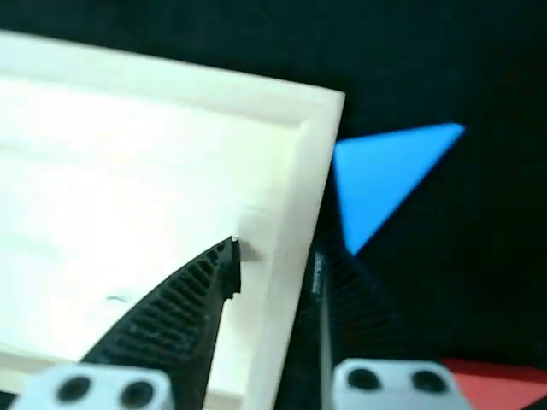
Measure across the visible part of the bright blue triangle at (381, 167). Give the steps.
Physical span ≈ 2.3 cm
Endpoints: (349, 139), (409, 192)
Span in the image = √((409 - 349)² + (192 - 139)²) = 80 px
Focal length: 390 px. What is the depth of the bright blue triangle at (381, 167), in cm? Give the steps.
Distance from the camera = focal length · physical span / span in the image = 390 · 2.3 / 80 = 11.2 cm
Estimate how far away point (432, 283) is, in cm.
12.7
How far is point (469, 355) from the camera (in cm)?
13.3
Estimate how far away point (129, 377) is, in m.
0.07
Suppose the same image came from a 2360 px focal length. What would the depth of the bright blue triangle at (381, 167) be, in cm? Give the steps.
Distance from the camera = focal length · physical span / span in the image = 2360 · 2.3 / 80 = 67.8 cm
